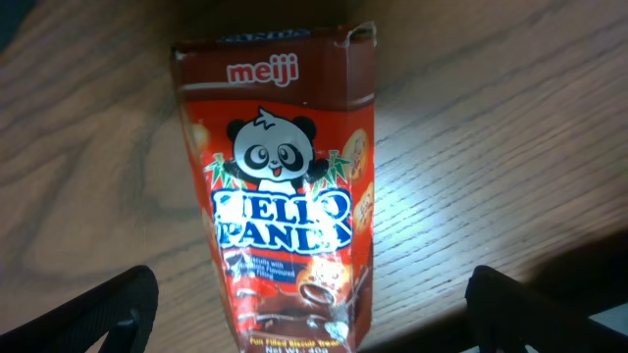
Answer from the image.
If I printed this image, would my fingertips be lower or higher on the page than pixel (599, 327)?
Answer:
Higher
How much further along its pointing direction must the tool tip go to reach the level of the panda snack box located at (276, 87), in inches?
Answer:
1.4 in
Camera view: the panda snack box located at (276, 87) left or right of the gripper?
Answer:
Left
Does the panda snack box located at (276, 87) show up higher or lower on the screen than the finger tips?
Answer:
Higher
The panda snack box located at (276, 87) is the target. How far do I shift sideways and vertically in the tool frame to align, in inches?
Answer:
0.5 in to the left, 2.1 in up
